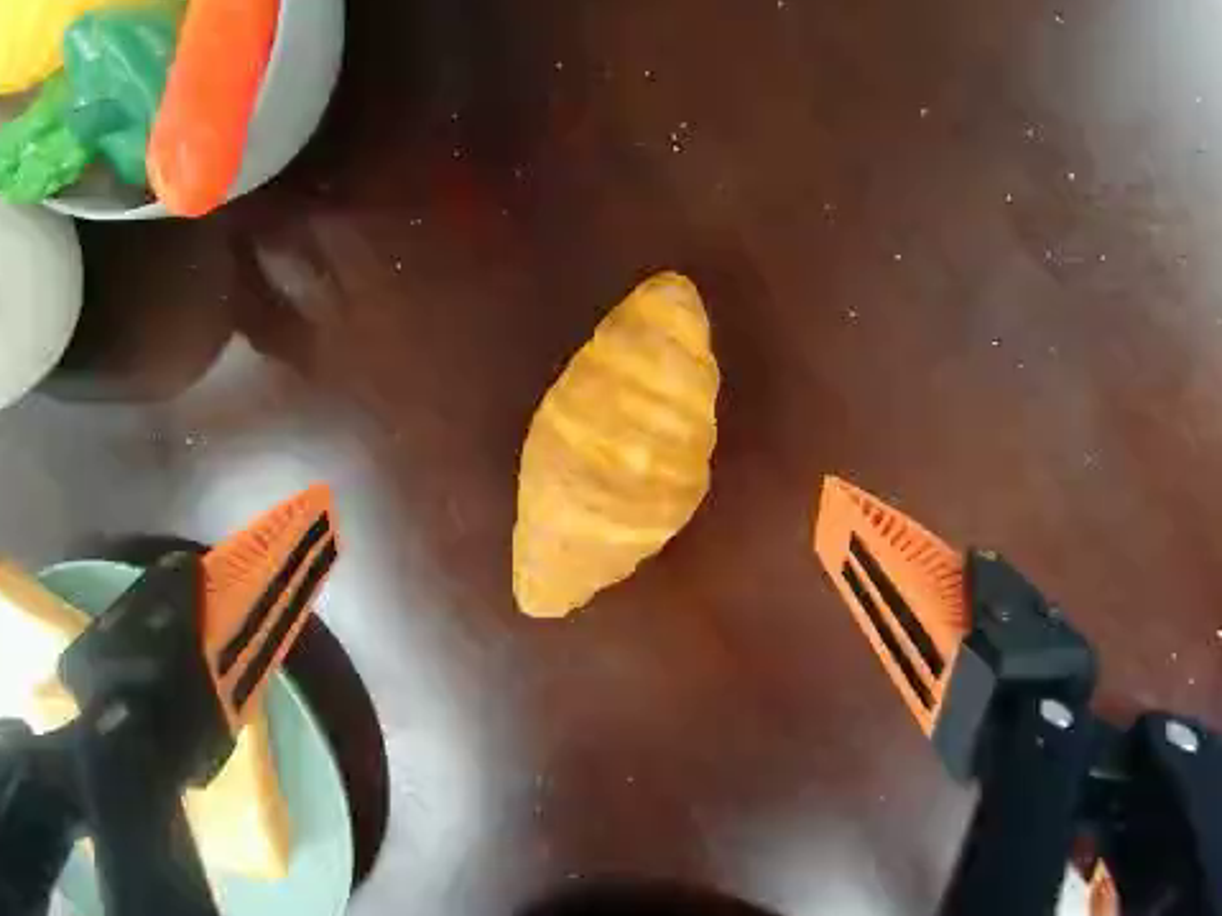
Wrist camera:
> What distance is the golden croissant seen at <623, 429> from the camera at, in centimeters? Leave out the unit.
20.7
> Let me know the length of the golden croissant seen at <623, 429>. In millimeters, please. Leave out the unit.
108
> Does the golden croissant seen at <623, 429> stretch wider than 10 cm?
no
